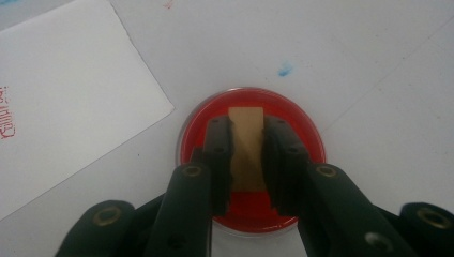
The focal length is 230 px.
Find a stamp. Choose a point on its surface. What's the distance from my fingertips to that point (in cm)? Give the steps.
Where the fingertips would meet: at (245, 142), depth ~ 11.2 cm
Stamp: at (246, 153), depth ~ 9.9 cm
Forward = object depth - fingertip depth = 9.9 - 11.2 = -1.3 cm
Right of the fingertips ~ 0.0 cm
Down from the fingertips ~ 0.4 cm
Straight-line distance = sqrt(forward**2 + right**2 + down**2) = sqrt((-1.3)**2 + 0.0**2 + 0.4**2) = 1.4 cm
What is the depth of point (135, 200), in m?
0.12
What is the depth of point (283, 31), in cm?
16.8
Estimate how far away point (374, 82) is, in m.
0.16
